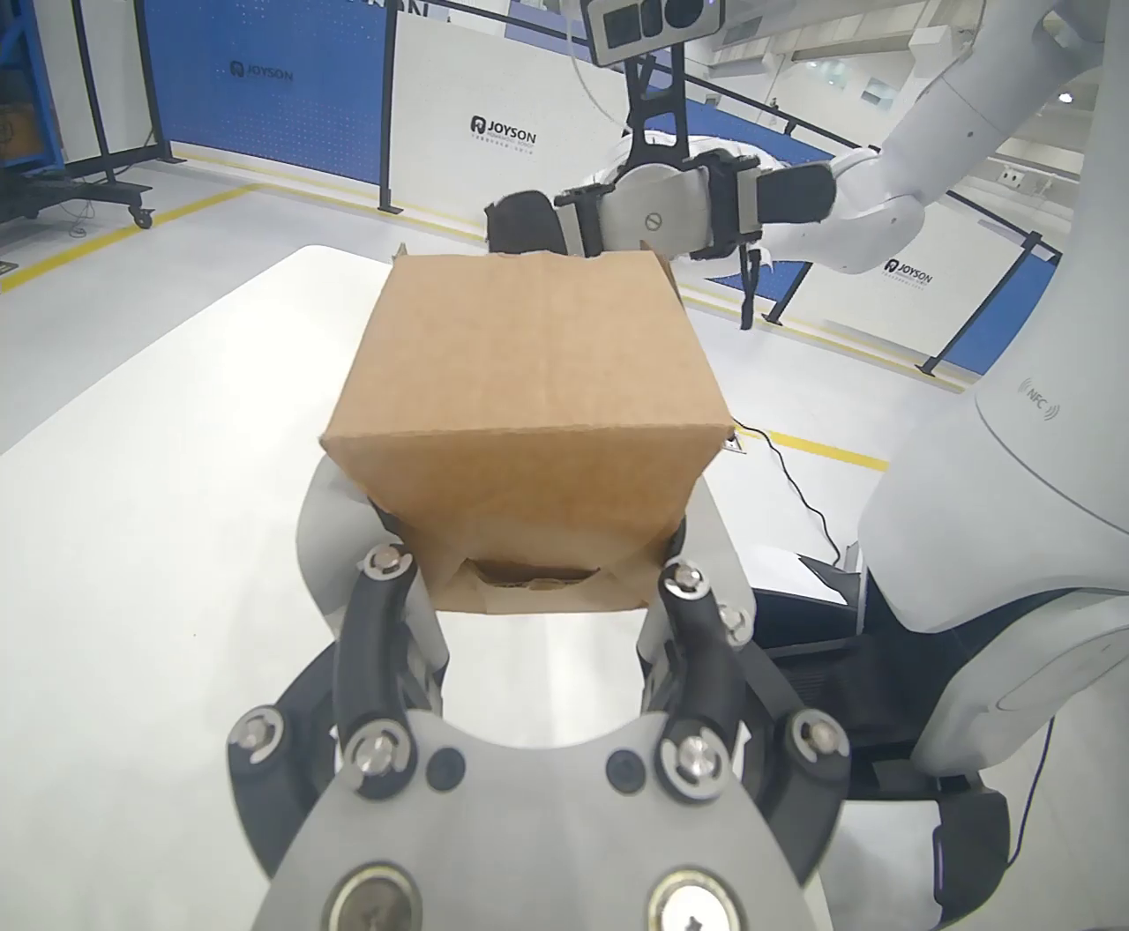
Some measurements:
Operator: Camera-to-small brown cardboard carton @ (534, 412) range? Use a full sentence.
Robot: The estimated depth of the small brown cardboard carton @ (534, 412) from the camera is 3.0 inches.
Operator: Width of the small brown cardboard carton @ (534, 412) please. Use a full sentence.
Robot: Edge to edge, the small brown cardboard carton @ (534, 412) spans 2.9 inches.
